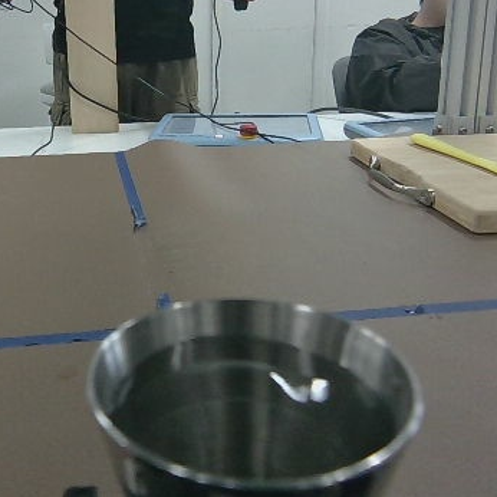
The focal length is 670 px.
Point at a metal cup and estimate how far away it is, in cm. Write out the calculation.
Location: (227, 401)
Edges: (89, 401), (421, 401)
Span in pixels = 421 − 89 = 332 px
Actual span ≈ 10.4 cm
Depth = focal length × actual span ÷ span in pixels = 670 × 10.4 ÷ 332 = 21.0 cm
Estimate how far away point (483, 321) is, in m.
0.351
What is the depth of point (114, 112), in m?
1.335
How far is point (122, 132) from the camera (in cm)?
133.6
